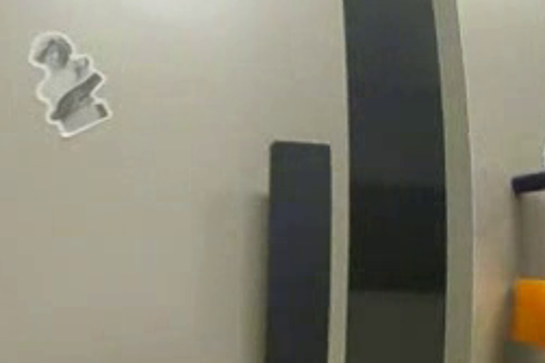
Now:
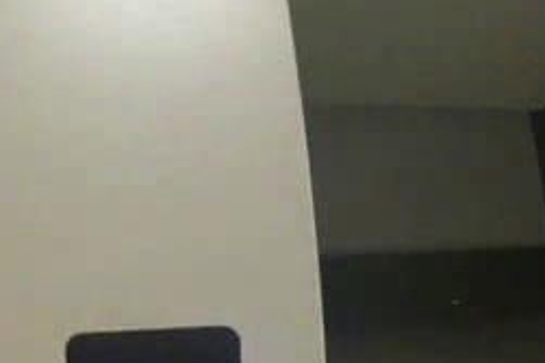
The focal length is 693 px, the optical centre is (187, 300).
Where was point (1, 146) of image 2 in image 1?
[223, 74]
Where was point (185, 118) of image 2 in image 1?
[301, 74]
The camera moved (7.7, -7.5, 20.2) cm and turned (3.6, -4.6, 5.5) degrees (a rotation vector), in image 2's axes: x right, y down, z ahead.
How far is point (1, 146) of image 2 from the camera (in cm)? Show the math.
Same point in image 1: (223, 74)
Lens distortion: too large to triangulate
Estimated depth ≈ 14.8 cm
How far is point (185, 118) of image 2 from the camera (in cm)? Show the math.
Same point in image 1: (301, 74)
Lens distortion: too large to triangulate
Estimated depth ≈ 15.0 cm
